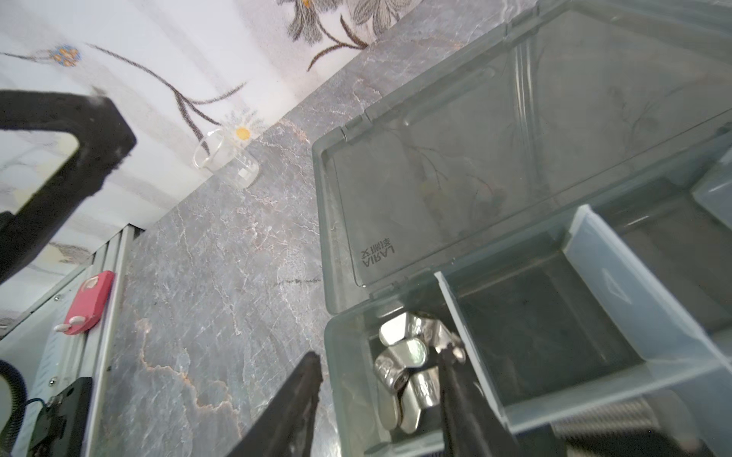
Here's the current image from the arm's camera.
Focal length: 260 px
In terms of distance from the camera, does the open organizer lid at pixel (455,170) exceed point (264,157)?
no
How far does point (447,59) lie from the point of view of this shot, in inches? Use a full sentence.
Along the camera's viewing axis, point (447,59) is 10.4in out.
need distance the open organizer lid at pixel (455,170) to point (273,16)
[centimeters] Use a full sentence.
The actual distance between the open organizer lid at pixel (455,170) and point (273,16) is close to 29.9cm.
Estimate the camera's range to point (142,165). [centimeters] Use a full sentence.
Relative to the camera, point (142,165) sits at a depth of 38.1cm.
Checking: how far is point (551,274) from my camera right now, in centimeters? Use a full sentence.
Along the camera's viewing axis, point (551,274) is 15.5cm out.
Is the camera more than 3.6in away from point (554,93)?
yes
